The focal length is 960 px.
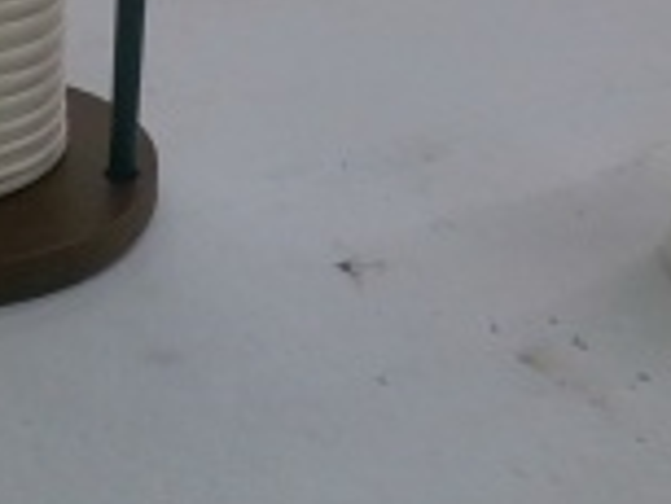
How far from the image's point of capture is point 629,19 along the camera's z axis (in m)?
0.472

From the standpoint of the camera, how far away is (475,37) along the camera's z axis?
16.19 inches

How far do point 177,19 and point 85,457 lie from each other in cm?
24.2

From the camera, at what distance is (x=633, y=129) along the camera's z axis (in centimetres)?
35.3

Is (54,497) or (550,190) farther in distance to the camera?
(550,190)

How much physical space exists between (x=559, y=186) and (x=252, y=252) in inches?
4.39

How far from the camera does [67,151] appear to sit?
0.242m

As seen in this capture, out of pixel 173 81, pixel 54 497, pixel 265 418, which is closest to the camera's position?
pixel 54 497

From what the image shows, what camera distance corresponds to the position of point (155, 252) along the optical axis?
23.2 cm

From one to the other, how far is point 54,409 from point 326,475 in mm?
53

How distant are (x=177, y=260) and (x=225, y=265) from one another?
12mm

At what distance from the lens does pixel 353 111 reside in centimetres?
32.5

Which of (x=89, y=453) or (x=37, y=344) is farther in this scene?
(x=37, y=344)

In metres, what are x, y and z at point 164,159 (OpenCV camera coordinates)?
(-0.049, -0.026, 0.272)

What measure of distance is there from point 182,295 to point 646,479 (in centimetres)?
10.7

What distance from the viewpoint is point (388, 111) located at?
330 millimetres

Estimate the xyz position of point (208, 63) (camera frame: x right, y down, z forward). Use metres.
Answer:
(-0.045, -0.065, 0.340)

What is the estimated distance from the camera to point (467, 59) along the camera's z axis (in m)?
0.388

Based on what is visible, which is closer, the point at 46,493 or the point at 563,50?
the point at 46,493

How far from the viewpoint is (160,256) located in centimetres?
22.9

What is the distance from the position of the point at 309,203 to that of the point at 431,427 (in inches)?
3.58

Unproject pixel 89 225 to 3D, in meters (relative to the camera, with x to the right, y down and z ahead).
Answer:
(-0.057, -0.006, 0.217)

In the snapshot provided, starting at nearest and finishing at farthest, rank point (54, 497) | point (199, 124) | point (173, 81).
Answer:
1. point (54, 497)
2. point (199, 124)
3. point (173, 81)
